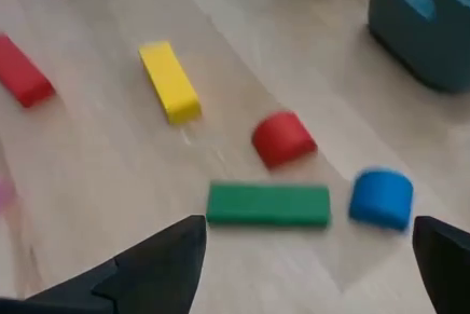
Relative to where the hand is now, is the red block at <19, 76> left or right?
left
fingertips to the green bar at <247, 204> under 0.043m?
no
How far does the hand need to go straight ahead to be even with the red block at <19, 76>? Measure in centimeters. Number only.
16.4
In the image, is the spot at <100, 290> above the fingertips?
no
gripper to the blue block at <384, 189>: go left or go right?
right
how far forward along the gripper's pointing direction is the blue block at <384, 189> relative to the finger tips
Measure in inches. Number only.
3.8
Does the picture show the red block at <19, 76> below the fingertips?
no
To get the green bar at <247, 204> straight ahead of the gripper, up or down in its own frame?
down
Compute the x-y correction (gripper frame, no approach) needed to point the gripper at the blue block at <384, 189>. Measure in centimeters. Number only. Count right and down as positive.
5.5, 3.1
